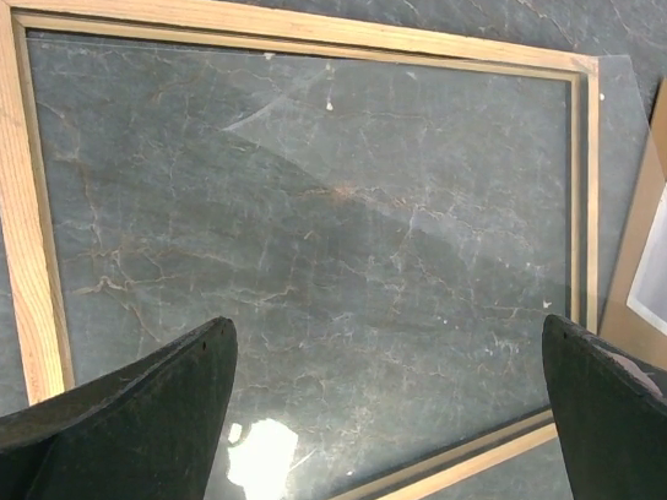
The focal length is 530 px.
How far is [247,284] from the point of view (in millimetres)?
333

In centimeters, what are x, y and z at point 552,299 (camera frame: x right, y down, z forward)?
(20.0, 4.5, 46.5)

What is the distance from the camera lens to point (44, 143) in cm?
28.0

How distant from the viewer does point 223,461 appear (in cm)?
33.5

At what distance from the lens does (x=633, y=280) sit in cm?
52.1

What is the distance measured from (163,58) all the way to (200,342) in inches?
8.85

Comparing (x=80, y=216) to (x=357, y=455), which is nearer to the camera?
(x=80, y=216)

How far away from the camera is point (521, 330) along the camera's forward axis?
17.72 inches

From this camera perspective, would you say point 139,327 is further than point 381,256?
No

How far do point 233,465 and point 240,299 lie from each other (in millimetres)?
105

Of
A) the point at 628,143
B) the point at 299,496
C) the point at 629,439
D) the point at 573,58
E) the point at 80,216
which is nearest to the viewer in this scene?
the point at 629,439

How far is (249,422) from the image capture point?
341 millimetres

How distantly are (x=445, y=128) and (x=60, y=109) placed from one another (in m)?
0.247

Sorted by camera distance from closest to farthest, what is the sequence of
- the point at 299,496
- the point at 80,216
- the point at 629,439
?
the point at 629,439 → the point at 80,216 → the point at 299,496

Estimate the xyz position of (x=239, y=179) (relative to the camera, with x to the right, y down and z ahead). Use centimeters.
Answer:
(-5.5, -4.2, 32.6)

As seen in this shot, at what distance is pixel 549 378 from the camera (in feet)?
0.438

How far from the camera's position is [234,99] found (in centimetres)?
32.0

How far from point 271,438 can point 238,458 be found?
24 millimetres

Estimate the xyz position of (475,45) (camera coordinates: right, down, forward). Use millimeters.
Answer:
(108, -155, 396)

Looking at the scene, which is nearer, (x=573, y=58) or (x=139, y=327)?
(x=139, y=327)

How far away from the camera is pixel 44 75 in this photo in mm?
277

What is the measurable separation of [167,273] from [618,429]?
264mm
